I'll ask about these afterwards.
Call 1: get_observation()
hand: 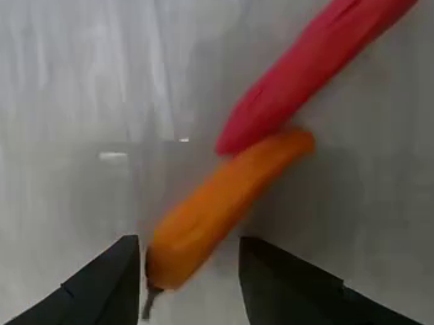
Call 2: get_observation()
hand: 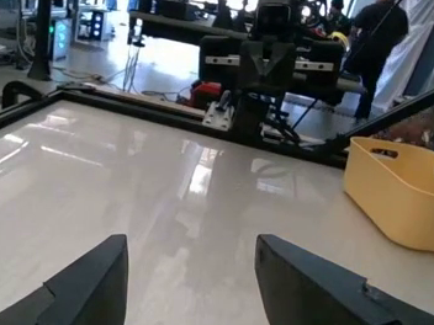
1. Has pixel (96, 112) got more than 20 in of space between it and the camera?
Yes
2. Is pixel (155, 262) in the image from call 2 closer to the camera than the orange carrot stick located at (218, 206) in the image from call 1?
No
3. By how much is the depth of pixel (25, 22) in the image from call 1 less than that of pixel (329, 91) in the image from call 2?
19 in
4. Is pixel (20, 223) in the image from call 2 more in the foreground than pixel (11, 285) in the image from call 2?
No
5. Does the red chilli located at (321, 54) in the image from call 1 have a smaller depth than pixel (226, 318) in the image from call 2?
Yes
